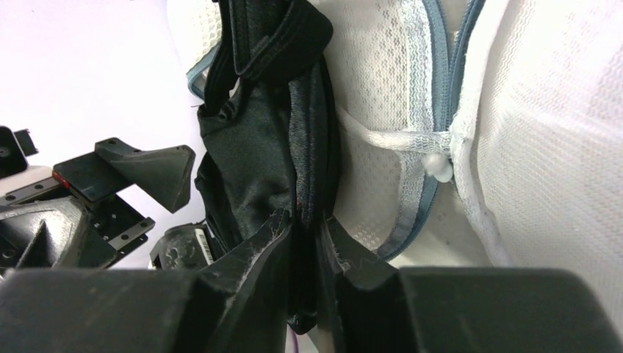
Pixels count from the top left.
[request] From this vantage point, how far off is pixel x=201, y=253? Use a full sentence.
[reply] The depth at pixel x=201, y=253 is 15.9 in.
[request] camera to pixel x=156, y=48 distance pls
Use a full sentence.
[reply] Looking through the camera, pixel x=156, y=48 is about 23.6 in away.
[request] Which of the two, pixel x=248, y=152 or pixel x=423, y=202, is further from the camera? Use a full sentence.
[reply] Ranking pixel x=248, y=152 and pixel x=423, y=202 by depth, the farther comes out as pixel x=248, y=152.
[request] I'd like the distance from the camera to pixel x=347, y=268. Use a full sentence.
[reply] The camera sees pixel x=347, y=268 at a depth of 3.1 in.
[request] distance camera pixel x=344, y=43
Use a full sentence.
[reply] Pixel x=344, y=43 is at a depth of 4.9 in.
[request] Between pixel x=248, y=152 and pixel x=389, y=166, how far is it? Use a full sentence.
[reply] In the real scene, pixel x=389, y=166 and pixel x=248, y=152 are separated by 3.0 in, point to point.
